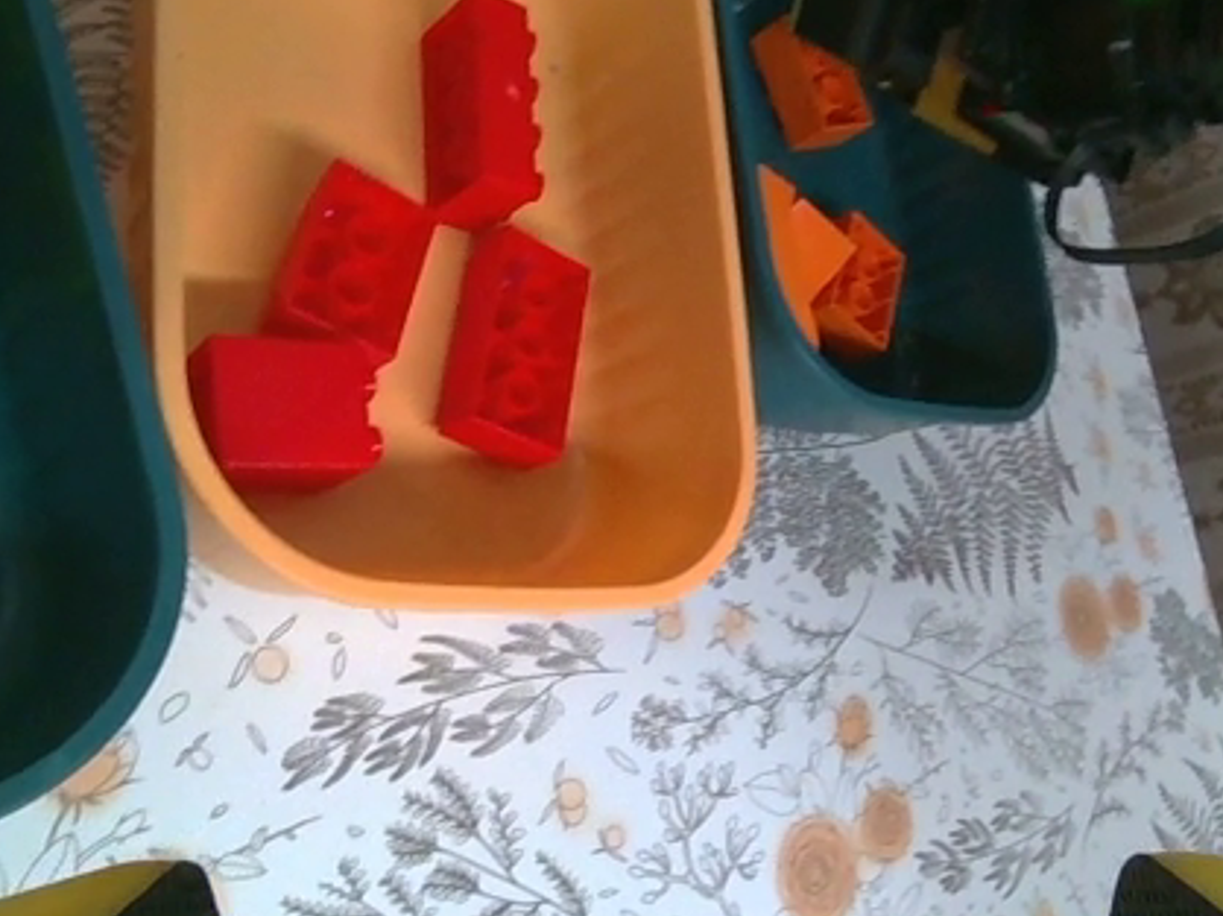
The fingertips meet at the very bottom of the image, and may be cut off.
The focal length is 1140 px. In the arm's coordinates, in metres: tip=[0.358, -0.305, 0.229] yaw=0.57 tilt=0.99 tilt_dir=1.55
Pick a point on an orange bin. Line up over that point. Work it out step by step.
Orange bin: pixel (662, 349)
Where the gripper would land: (47, 887)
Error right in the image ≈ 0.137 m
Error up in the image ≈ 0.150 m
Image right, in the arm's axes = (cos(yaw), sin(yaw)) = (cos(0.57), sin(0.57)) = (0.842, 0.540)
Image up, in the arm's axes = (-sin(yaw), cos(yaw)) = (-0.540, 0.842)
Move = error right × image right + error up × image up = 0.137 × (0.842, 0.540) + 0.150 × (-0.540, 0.842) = (0.034, 0.200) m
Target = tip + move = (0.358, -0.305) + (0.034, 0.200) = (0.392, -0.105) m
Length of the move = √(0.034² + 0.200²) = 0.203 m
Lined up before the move (within 0.02 m)? 0.203 ≥ 0.02, so no
